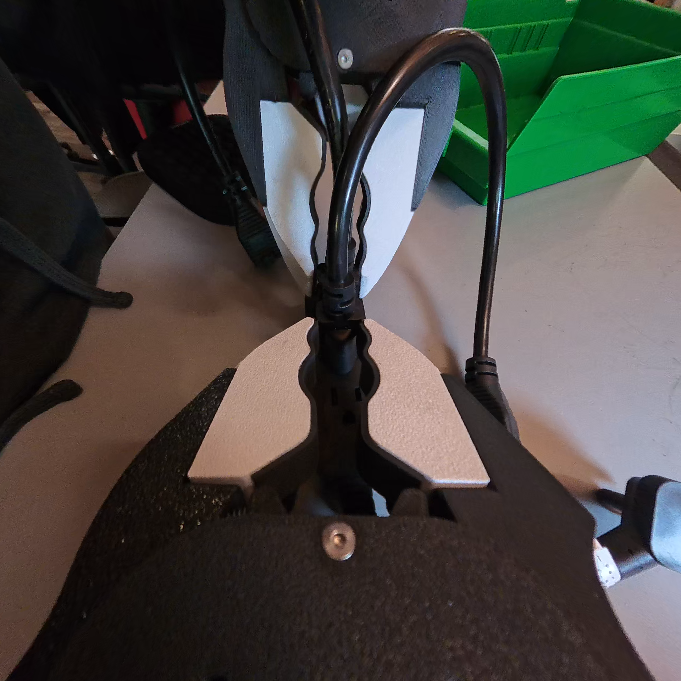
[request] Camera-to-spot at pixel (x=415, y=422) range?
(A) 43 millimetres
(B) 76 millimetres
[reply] B
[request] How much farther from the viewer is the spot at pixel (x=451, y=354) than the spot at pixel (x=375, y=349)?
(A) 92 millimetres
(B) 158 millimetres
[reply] A
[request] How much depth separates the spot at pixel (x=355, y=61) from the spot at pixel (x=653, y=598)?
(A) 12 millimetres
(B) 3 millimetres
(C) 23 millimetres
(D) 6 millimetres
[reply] C
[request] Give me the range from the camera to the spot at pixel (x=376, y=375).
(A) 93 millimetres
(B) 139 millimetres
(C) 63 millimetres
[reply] A
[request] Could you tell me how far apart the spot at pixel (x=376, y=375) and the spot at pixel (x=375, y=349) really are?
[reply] 14 millimetres
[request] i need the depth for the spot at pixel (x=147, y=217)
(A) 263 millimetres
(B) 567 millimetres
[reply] A
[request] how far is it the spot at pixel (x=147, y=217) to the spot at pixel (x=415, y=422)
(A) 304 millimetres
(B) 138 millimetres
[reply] A
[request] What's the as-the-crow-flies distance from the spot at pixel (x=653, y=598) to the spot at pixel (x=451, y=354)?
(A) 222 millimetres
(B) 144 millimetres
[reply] B
